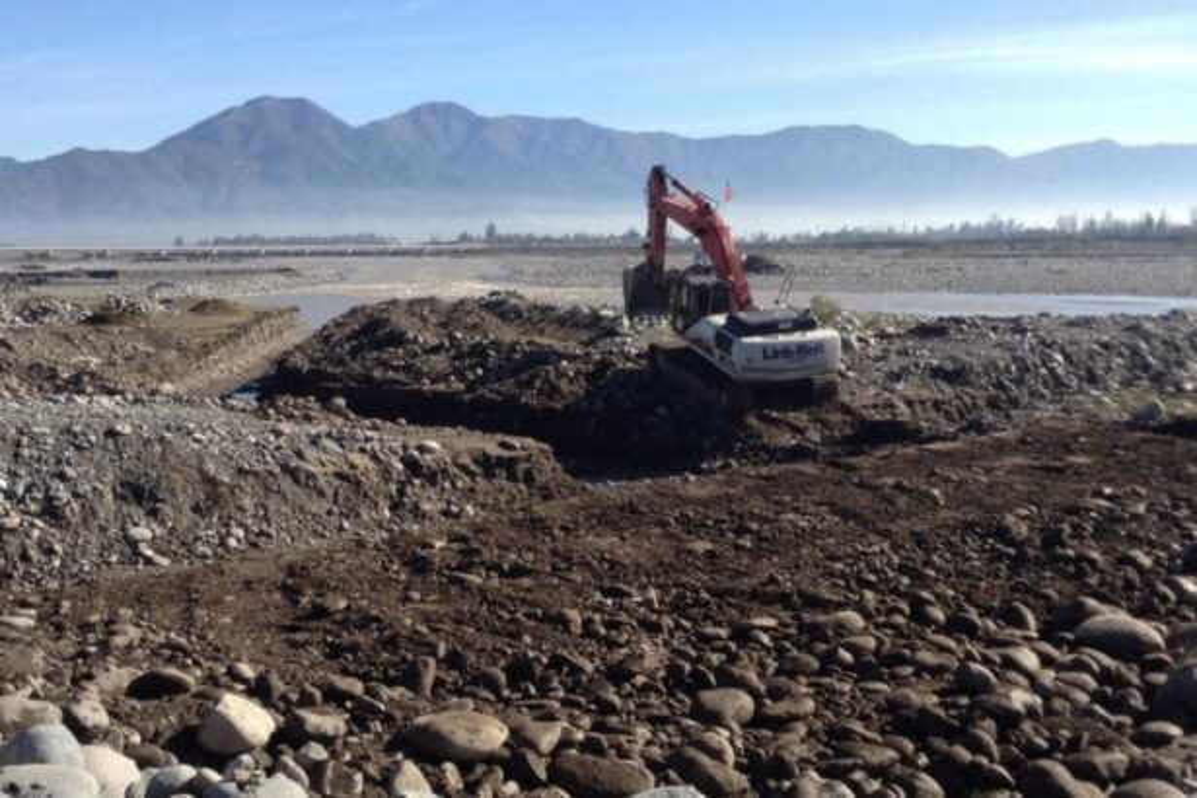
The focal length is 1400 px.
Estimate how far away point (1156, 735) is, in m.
9.102
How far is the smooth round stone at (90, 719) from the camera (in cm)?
814.1
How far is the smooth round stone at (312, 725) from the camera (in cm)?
843.8
